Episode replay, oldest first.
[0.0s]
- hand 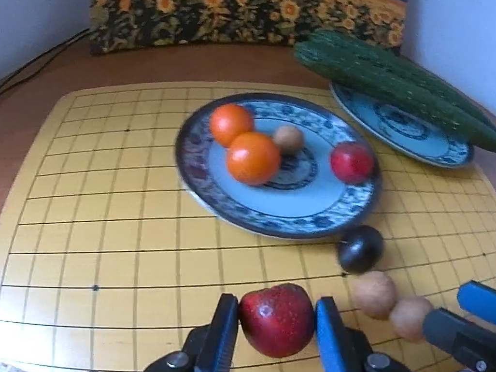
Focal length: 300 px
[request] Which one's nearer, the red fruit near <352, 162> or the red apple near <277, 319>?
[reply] red apple
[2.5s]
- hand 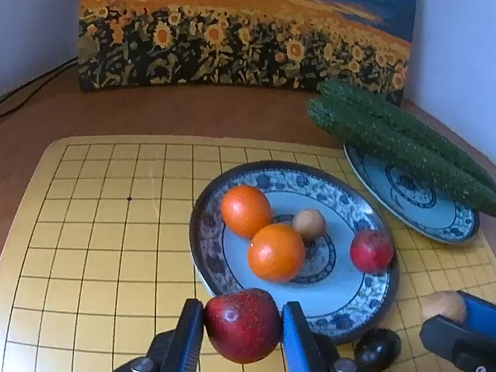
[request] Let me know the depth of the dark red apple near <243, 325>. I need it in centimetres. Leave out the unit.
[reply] 10.7
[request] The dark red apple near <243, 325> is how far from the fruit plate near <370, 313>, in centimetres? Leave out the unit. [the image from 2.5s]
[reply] 10.4
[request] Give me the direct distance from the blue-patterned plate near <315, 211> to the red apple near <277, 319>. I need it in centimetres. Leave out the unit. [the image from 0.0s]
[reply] 9.5
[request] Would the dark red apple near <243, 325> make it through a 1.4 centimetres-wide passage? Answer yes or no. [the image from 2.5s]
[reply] No.
